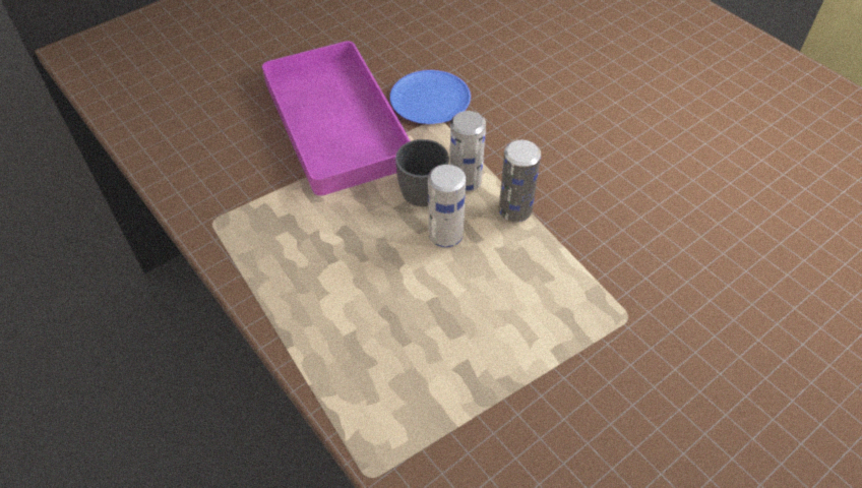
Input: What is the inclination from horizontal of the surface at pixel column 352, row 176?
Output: approx. 90 degrees
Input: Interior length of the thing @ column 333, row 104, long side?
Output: approx. 31.2 centimetres
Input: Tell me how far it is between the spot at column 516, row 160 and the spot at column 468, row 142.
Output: approx. 9.0 centimetres
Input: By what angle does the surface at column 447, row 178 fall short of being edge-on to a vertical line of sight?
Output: approx. 90 degrees
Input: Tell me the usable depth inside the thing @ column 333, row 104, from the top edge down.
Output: approx. 3.5 centimetres
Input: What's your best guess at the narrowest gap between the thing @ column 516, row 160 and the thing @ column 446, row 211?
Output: approx. 6.8 centimetres
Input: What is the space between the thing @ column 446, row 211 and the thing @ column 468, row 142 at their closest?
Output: approx. 6.5 centimetres
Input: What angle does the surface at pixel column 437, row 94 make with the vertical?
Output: approx. 90 degrees
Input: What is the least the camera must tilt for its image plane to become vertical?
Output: approx. 52 degrees
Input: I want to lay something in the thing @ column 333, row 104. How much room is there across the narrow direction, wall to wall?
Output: approx. 16.9 centimetres
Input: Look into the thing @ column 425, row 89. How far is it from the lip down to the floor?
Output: approx. 0.8 centimetres
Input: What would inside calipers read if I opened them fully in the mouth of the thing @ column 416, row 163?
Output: approx. 7.6 centimetres
